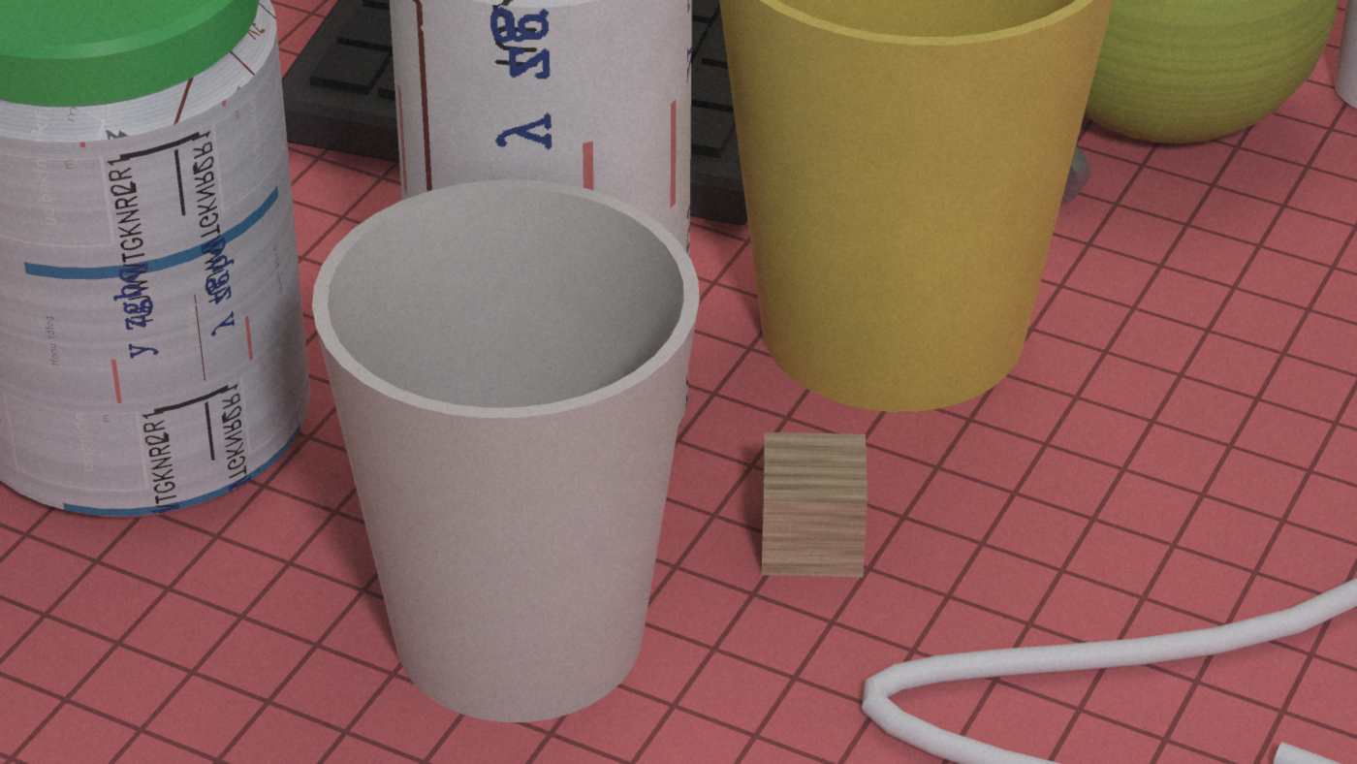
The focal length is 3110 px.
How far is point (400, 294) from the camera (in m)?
0.642
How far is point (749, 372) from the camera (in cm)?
74.1
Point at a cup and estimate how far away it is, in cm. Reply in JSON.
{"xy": [511, 493], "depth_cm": 59.9}
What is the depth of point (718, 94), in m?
0.801
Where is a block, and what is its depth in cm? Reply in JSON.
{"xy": [814, 504], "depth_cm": 67.3}
